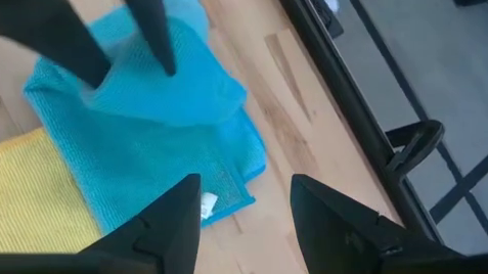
1. Looking at this photo's reflection in a mirror, which side of the picture is the blue towel at column 107, row 123 on, left or right?
Right.
2. To centre the blue towel at column 107, row 123 in a zoomed-in view, which direction should the image itself be dragged, left or right?
Right.
